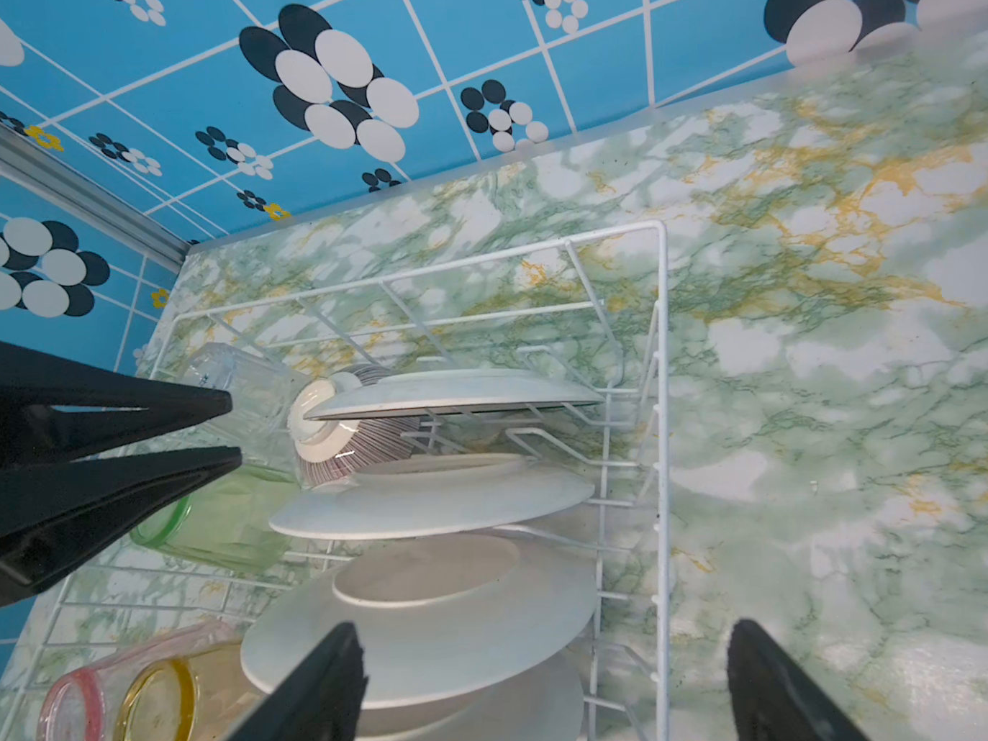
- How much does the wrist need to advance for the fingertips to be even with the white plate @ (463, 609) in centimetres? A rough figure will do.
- 9 cm along the approach axis.
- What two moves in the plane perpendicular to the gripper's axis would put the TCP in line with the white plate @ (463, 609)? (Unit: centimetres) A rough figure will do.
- Move 3 cm to the left and 10 cm down.
